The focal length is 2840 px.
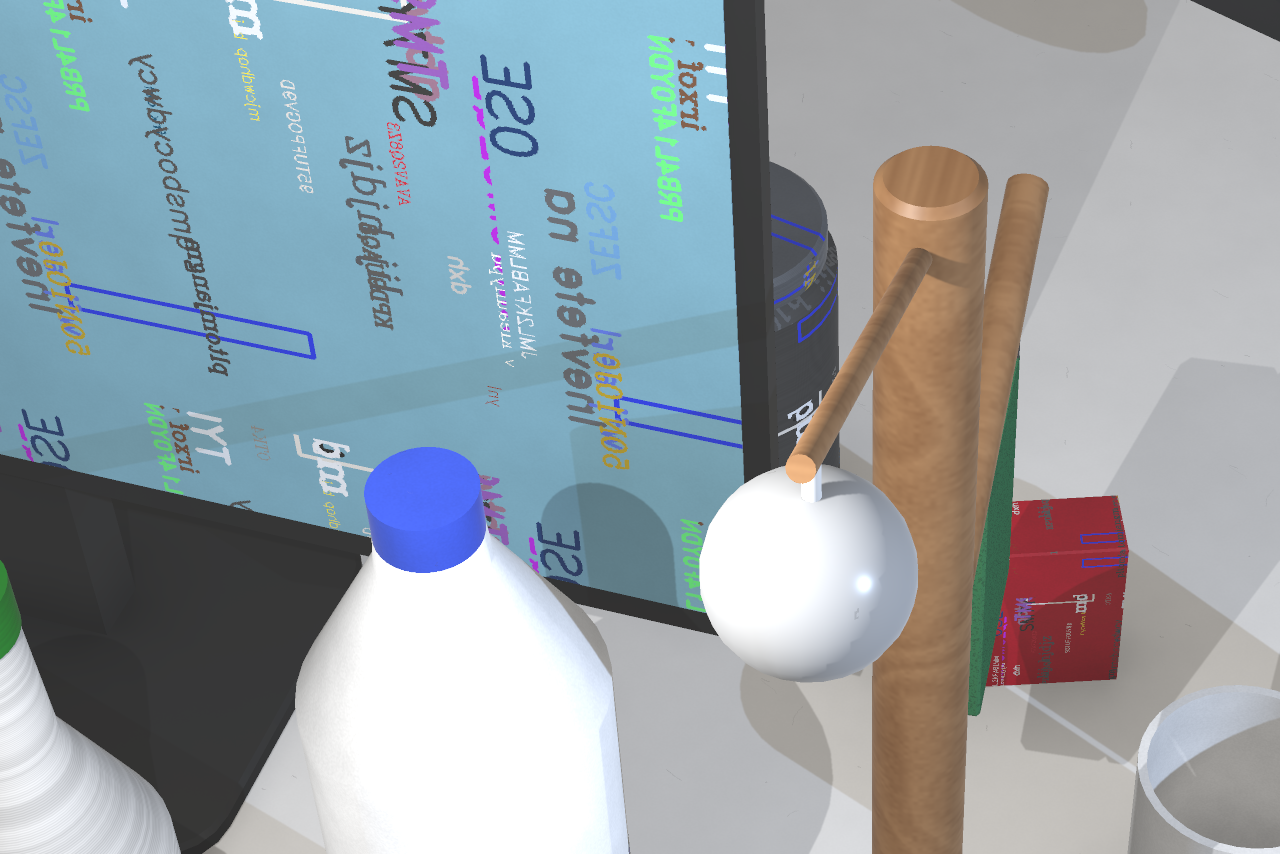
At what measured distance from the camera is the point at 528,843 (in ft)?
2.525

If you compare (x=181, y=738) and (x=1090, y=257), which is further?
(x=1090, y=257)

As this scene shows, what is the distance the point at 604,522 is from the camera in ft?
3.076

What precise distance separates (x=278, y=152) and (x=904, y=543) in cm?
40.8

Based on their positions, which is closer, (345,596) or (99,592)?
(345,596)

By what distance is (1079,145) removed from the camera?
1295 mm

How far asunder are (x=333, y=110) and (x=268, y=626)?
12.23 inches

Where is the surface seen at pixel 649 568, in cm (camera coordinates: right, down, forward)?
(0.3, 4.7, 94.6)

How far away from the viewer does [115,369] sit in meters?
0.969

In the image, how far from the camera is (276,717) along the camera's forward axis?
42.07 inches

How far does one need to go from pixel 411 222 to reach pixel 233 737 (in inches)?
10.85

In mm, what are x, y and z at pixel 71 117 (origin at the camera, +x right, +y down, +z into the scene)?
(-178, -97, 889)

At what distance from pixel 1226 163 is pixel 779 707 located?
14.70 inches

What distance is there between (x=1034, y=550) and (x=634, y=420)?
19.5cm

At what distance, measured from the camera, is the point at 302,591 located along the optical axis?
1.113 m

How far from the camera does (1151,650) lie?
42.52 inches

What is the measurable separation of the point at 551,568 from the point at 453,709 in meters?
0.223

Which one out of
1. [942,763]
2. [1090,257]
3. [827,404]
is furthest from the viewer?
[1090,257]

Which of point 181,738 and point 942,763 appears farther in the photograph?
point 181,738

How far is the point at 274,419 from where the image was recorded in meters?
0.959

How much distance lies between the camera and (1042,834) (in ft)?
3.353

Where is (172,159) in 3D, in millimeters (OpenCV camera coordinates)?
(-146, -84, 886)

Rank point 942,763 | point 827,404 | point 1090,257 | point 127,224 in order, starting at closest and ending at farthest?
point 827,404 < point 942,763 < point 127,224 < point 1090,257
